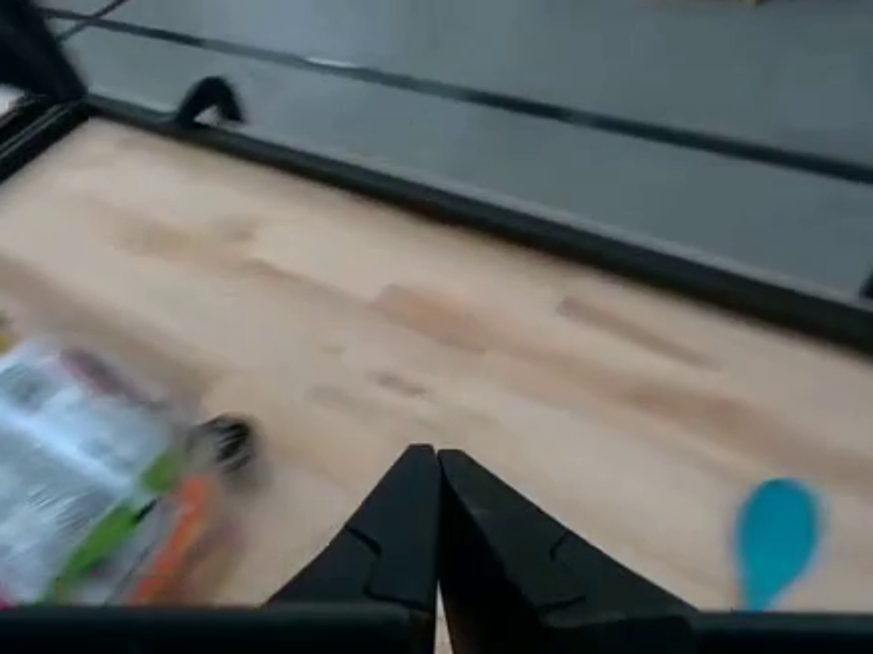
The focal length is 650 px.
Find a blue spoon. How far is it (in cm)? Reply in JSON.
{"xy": [781, 522], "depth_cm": 32.3}
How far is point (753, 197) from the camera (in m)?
1.738
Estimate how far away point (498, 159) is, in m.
2.011
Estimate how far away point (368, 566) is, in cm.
6.5
